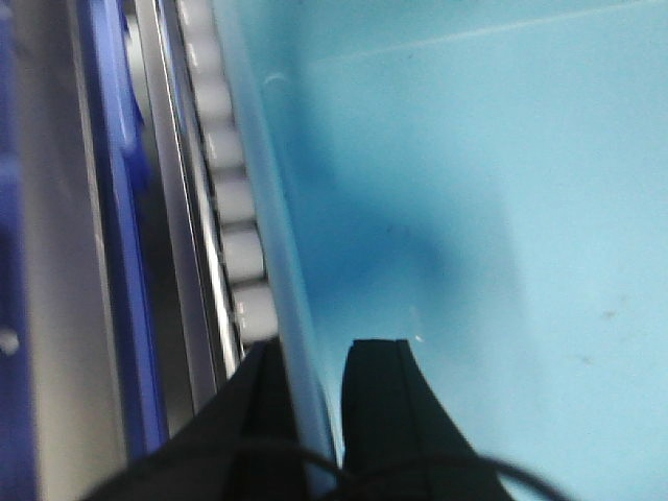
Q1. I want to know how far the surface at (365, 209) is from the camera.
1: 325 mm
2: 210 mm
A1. 2: 210 mm

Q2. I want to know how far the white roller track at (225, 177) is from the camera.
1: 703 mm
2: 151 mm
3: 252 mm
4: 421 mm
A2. 3: 252 mm

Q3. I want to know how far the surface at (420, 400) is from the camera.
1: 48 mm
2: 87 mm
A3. 2: 87 mm

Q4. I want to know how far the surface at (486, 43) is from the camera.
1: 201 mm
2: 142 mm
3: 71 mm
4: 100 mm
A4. 1: 201 mm

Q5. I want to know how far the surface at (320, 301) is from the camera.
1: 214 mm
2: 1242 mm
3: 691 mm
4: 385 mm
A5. 1: 214 mm

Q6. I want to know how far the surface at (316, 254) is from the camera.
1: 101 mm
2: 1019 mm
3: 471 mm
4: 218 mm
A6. 4: 218 mm

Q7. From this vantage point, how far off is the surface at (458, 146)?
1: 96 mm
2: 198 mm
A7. 2: 198 mm

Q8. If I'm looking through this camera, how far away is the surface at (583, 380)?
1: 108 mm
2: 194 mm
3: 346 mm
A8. 2: 194 mm

